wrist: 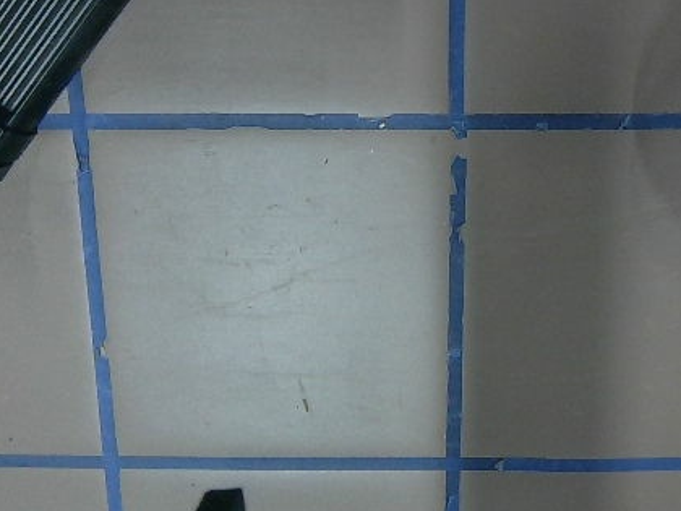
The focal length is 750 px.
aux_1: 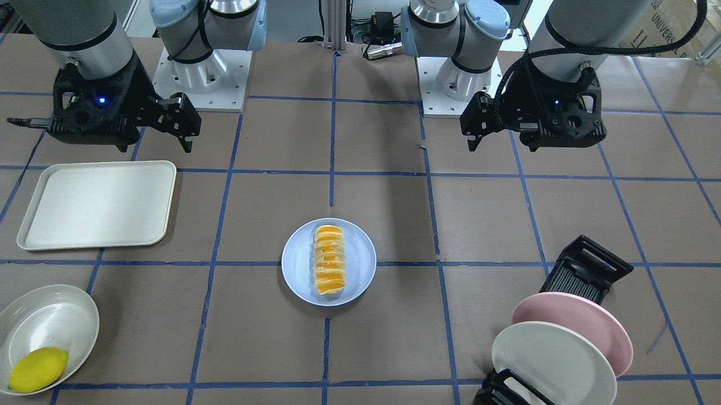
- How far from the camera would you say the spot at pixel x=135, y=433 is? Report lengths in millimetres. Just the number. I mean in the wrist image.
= 544
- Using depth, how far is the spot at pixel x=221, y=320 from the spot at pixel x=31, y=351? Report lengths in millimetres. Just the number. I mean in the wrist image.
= 132
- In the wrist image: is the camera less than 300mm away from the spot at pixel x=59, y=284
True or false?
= false
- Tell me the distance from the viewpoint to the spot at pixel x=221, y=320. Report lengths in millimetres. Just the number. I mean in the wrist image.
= 516
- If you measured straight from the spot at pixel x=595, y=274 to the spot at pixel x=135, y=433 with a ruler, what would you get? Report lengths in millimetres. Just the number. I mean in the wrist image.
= 335
